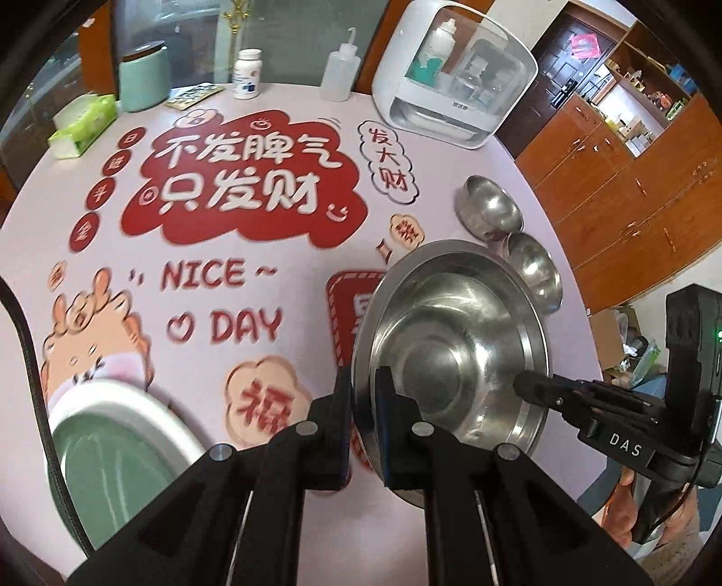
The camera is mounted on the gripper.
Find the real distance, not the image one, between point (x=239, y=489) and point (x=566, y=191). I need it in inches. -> About 86.3 in apart.
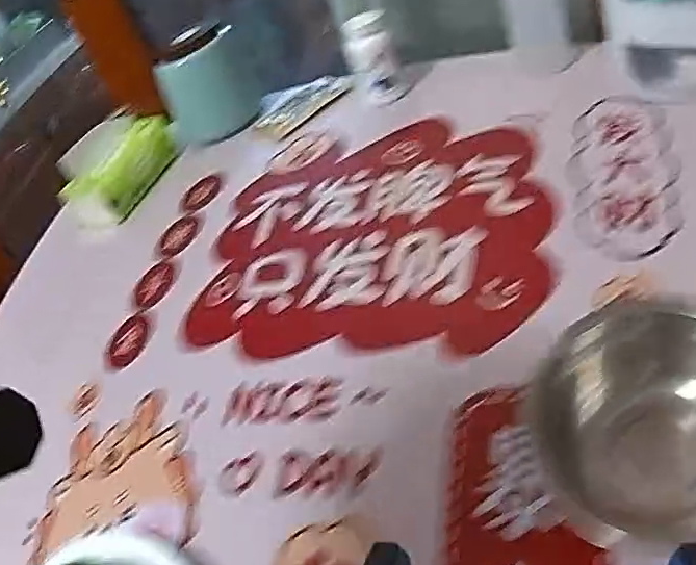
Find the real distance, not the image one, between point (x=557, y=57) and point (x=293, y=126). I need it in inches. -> About 12.0 in apart.
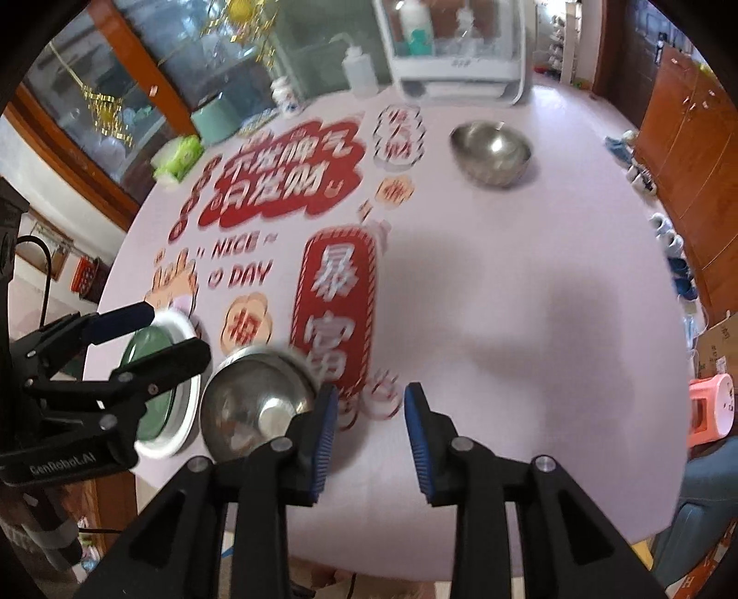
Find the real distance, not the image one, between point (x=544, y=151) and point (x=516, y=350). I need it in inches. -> About 13.6 in apart.
